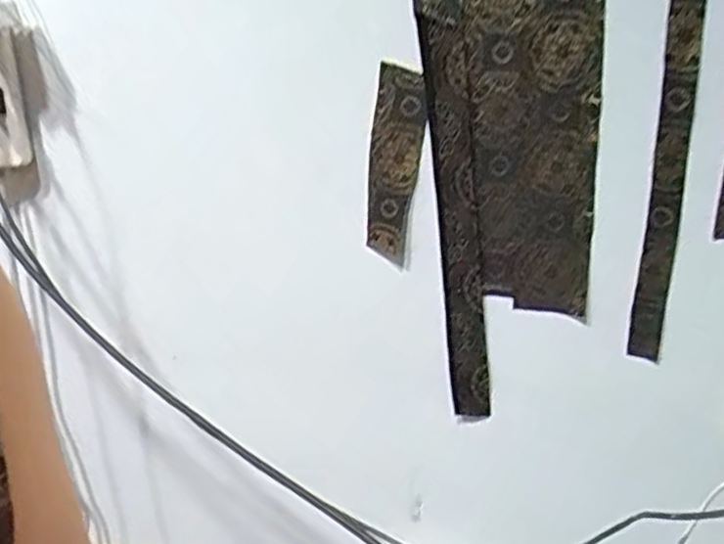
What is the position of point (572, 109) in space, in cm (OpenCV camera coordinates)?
(17.6, -13.6, 60.6)

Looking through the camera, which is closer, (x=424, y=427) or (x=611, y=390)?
(x=611, y=390)

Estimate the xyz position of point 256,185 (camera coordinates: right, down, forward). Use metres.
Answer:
(-0.111, -0.092, 0.768)

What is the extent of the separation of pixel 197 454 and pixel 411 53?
519 mm

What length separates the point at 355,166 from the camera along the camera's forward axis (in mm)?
687

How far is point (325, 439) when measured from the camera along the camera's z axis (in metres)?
0.790

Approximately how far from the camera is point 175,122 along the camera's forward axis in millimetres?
795

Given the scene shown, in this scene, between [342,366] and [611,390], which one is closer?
[611,390]

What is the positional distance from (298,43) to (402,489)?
1.557 feet

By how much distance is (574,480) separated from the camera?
694 mm

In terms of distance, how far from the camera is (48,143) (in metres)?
0.780

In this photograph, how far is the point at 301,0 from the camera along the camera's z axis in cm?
71.0

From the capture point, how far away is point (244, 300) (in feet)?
2.597

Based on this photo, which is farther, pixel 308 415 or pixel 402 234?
pixel 308 415

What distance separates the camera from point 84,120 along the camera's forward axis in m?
0.778

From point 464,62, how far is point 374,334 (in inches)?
11.01

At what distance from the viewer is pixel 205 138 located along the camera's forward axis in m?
0.790

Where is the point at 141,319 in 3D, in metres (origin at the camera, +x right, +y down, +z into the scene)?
(-0.246, 0.053, 0.809)

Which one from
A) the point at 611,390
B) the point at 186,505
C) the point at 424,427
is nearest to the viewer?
the point at 611,390

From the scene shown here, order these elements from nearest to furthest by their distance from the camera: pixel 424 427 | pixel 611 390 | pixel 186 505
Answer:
pixel 611 390 < pixel 424 427 < pixel 186 505

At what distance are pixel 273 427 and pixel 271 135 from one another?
31.7 centimetres

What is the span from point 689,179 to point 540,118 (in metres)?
0.128

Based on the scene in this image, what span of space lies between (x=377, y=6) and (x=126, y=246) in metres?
0.383
